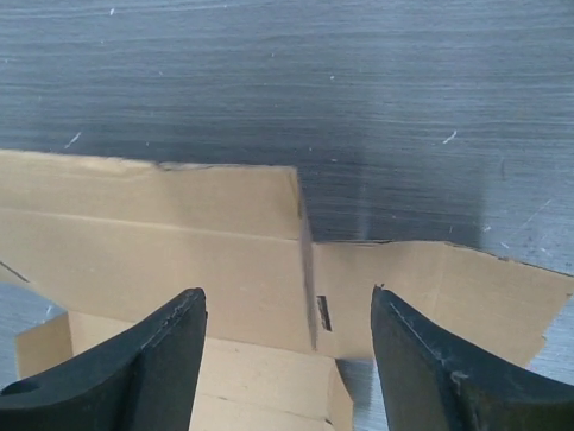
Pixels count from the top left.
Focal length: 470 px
How far is the surface at (330, 131) from me, looking through this camera (centimeters)? Return JSON.
Answer:
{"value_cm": 37.4}
Looking at this photo, what's the depth of the surface at (484, 181) (centimeters)? Return JSON.
Answer:
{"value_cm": 34.0}
From the surface at (484, 181), how far is the surface at (569, 139) (centimeters)? Return JSON.
Answer:
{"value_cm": 6.2}
For the surface at (153, 343) and the surface at (474, 173), whose distance to the camera is larger? Return JSON.
Answer:
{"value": "surface at (474, 173)"}
Say whether the surface at (137, 17) is located less than 20cm from the camera that shot this. Return JSON.
Answer:
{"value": false}
What's the range from the camera to the surface at (569, 139) (centimeters)? Return JSON.
Answer:
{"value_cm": 32.2}
